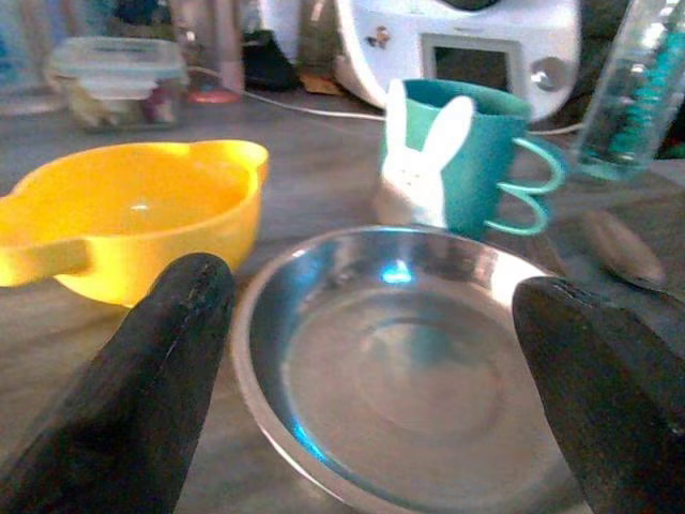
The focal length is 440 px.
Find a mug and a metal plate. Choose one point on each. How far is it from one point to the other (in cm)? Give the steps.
Mug: at (451, 141), depth ≈ 22.1 cm
Metal plate: at (383, 375), depth ≈ 18.7 cm
Gap in the image plane ≈ 11.6 cm
Depth gap = 22.1 − 18.7 = 3.4 cm
Distance = √(gap in the image plane² + depth gap²) = √(11.6² + 3.4²) = 12.1 cm
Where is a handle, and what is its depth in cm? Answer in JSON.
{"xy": [521, 190], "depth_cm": 23.8}
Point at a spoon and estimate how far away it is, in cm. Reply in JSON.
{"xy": [624, 254], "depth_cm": 28.6}
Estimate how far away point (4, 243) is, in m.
0.162
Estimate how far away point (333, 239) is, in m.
0.221
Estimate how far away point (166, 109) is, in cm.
41.0
